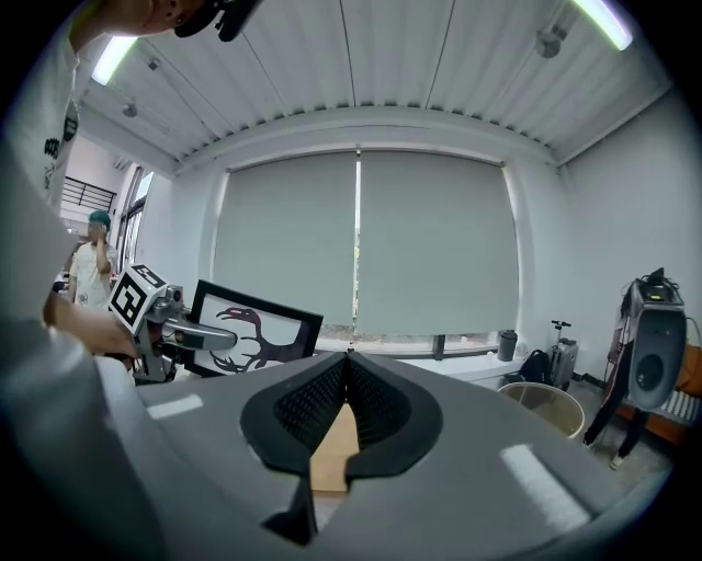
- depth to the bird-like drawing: 0.22 meters
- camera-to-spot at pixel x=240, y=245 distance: 1.62 meters
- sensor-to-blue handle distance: can't see any blue handle
